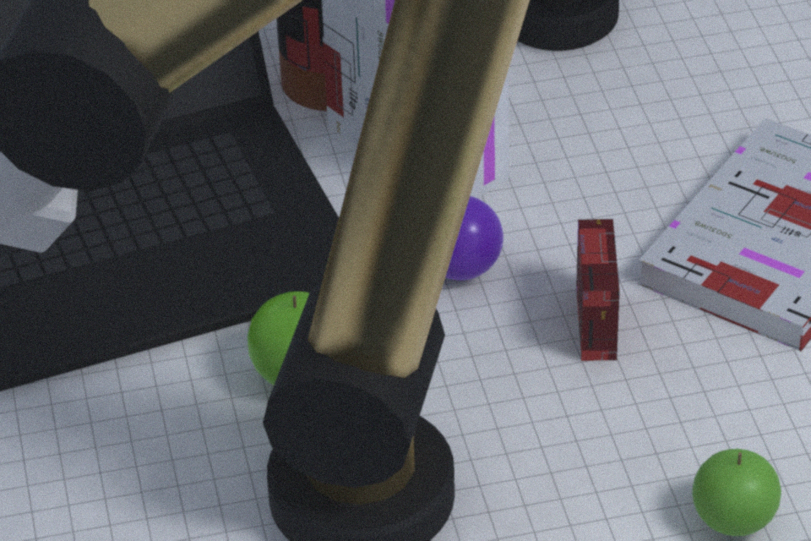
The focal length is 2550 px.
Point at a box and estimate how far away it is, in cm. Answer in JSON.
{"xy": [597, 290], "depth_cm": 185.8}
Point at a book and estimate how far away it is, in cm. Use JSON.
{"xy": [746, 240], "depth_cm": 196.4}
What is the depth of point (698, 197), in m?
2.004
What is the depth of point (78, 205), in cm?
203.5
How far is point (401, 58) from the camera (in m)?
1.498
